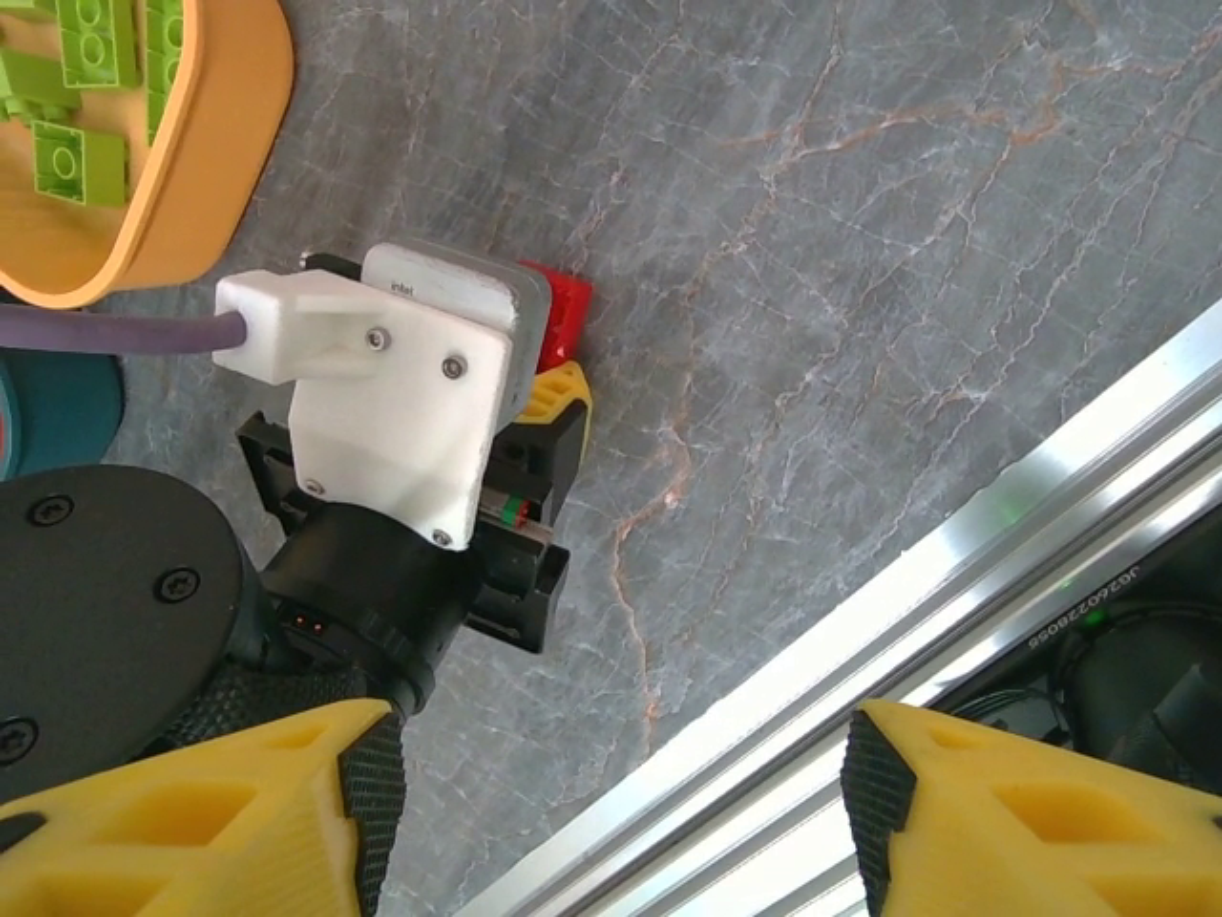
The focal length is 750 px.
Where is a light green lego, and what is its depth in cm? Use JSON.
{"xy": [35, 94], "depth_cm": 32.8}
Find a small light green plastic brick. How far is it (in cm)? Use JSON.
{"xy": [79, 163], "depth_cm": 33.0}
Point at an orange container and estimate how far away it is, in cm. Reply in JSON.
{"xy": [65, 253], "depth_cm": 31.6}
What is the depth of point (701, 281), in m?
0.279
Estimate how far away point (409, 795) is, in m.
0.375
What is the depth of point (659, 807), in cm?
33.1
